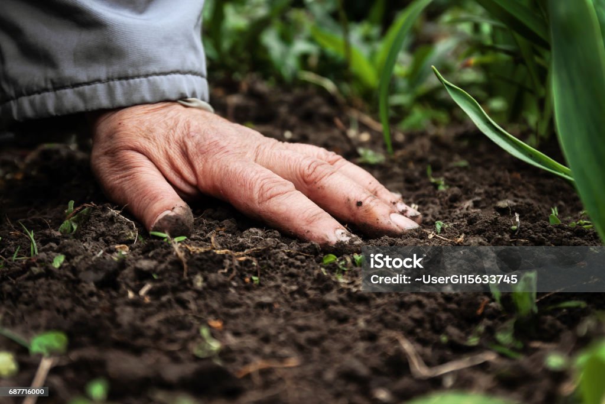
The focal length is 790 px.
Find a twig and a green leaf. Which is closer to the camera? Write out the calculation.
Twig: at (438, 369), depth ≈ 35.4 cm
Green leaf: at (501, 133), depth ≈ 44.0 cm
Depths: 35.4 < 44.0
Closer: twig
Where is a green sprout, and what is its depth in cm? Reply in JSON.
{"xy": [168, 236], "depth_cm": 42.8}
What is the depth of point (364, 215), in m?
0.46
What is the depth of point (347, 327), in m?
0.38
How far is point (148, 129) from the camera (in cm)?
50.2
